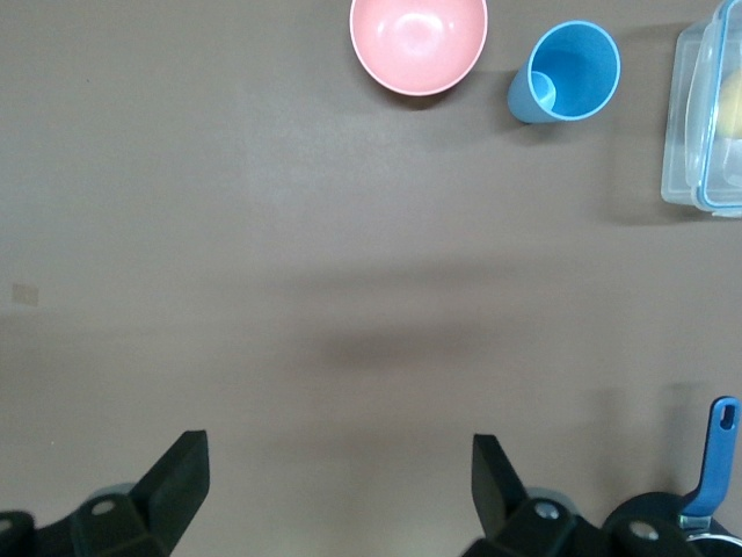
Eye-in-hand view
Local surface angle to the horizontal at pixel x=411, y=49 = 4°
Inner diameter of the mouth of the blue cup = 77 millimetres
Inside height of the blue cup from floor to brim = 101 millimetres
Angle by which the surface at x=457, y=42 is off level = 42°
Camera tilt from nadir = 11°
